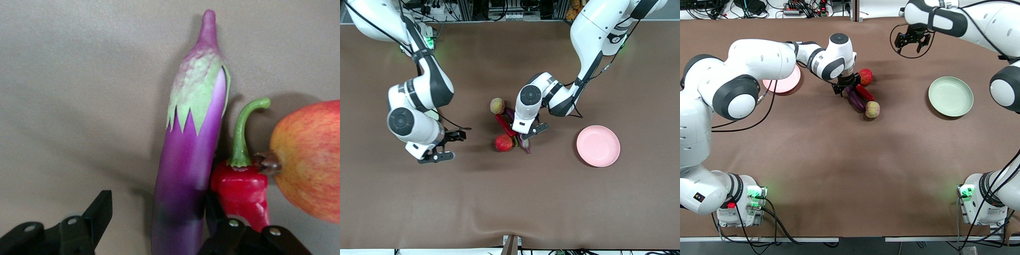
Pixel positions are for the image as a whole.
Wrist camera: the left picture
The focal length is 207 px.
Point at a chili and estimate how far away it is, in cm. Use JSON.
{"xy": [242, 186], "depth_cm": 13.7}
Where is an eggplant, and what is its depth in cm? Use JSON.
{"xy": [186, 158], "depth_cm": 12.8}
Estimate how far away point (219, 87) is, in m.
0.121
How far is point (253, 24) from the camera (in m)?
0.141
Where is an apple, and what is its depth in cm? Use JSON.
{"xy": [311, 158], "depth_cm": 10.9}
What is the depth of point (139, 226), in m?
0.180
